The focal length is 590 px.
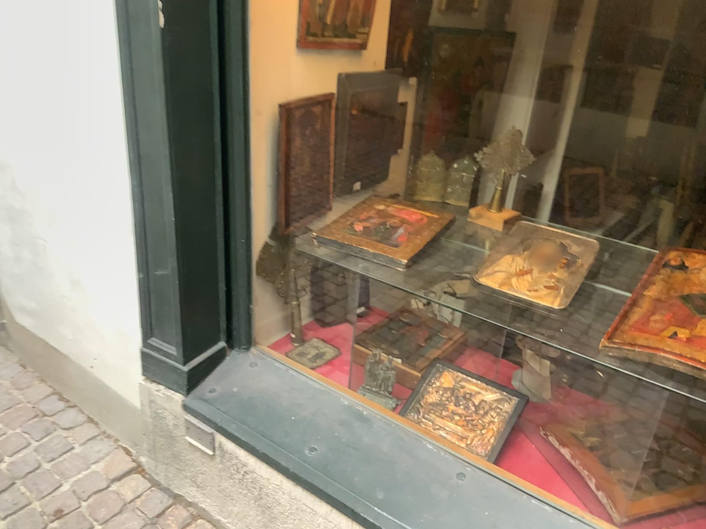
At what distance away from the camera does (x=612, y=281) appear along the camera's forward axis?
1.07 m

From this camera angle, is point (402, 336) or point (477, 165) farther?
point (402, 336)

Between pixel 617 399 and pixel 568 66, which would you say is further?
pixel 617 399

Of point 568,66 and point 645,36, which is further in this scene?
point 568,66

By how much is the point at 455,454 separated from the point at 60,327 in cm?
152

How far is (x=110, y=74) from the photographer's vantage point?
1.49m

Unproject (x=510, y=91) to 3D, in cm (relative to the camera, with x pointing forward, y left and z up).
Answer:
(109, -30, 32)

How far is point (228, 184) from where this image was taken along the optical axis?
5.01 ft

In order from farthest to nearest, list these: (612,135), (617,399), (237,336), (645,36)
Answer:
(237,336) > (617,399) > (612,135) > (645,36)

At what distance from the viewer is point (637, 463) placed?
3.85ft

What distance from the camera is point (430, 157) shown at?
123 cm

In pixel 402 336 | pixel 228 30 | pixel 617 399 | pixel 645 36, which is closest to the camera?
pixel 645 36

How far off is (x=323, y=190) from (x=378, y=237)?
1.10 ft

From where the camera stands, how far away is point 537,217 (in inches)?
44.2

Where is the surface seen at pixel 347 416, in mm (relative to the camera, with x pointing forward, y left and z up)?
(1528, -1, -392)

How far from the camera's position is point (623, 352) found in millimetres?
1114

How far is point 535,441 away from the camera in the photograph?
4.92 ft

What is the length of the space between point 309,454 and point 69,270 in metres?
1.07

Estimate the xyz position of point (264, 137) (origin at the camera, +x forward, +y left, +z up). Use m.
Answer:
(1.55, 0.22, 0.33)

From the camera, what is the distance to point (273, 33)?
1.45 meters

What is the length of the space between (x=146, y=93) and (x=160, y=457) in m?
1.11

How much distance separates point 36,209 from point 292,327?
96 centimetres

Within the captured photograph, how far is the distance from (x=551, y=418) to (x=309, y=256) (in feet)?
2.74
